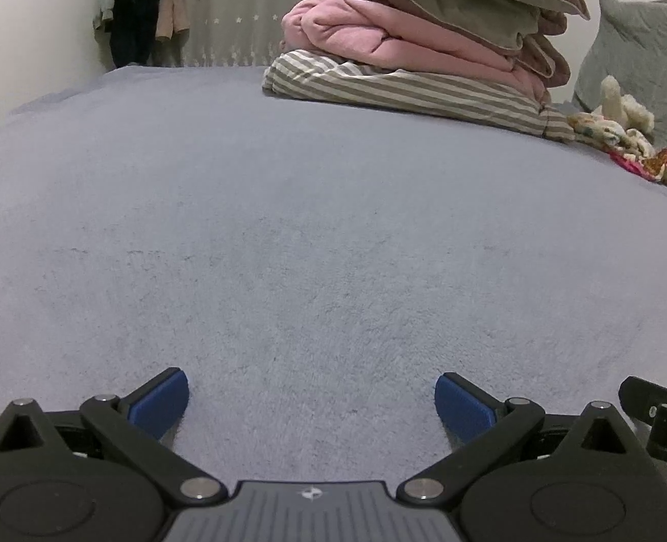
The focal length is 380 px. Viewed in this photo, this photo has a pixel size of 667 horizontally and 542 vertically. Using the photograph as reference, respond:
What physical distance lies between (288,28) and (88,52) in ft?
6.117

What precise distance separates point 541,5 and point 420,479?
86.2cm

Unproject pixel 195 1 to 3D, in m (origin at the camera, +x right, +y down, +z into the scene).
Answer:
(-0.837, -1.715, 1.845)

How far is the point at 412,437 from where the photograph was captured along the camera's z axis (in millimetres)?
123

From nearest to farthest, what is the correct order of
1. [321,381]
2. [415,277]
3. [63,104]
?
[321,381] < [415,277] < [63,104]

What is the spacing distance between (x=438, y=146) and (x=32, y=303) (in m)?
0.458

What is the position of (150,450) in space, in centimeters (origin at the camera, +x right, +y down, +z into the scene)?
(-3.7, 3.7, 6.5)

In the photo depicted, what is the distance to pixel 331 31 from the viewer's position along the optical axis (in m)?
0.620

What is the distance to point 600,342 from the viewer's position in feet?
0.560

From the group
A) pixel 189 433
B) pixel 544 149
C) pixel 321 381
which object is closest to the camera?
pixel 189 433

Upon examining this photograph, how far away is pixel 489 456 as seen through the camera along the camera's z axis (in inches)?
2.69

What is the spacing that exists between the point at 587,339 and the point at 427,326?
0.096 m

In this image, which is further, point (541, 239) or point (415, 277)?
point (541, 239)

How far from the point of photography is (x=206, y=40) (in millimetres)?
1988

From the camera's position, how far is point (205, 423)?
117 millimetres

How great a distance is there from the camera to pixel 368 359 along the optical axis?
0.497ft

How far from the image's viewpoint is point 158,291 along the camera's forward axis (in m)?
0.170

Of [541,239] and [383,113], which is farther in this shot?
[383,113]

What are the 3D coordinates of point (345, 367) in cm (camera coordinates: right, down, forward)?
(0.5, 3.8, 14.7)

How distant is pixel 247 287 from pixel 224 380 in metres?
0.058

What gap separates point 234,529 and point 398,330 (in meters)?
0.128

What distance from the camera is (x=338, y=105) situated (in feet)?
2.082

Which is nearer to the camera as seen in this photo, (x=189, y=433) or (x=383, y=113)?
(x=189, y=433)
